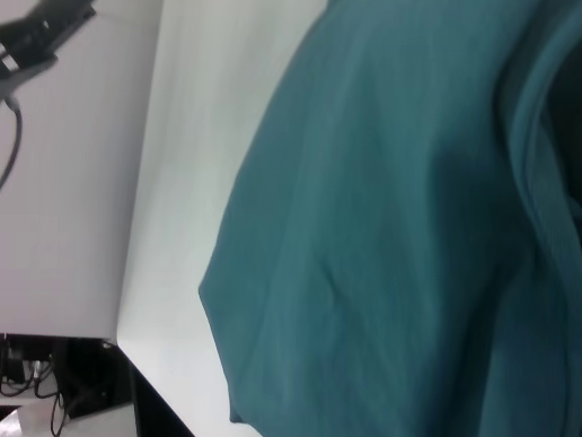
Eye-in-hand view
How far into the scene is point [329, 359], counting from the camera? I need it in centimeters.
23.9 centimeters.
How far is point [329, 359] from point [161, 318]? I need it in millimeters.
444 millimeters.
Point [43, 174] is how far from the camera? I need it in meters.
0.844 meters.
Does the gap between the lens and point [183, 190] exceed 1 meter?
Nope.
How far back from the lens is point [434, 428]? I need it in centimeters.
21.7 centimeters.
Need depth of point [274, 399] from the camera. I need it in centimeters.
27.4 centimeters.
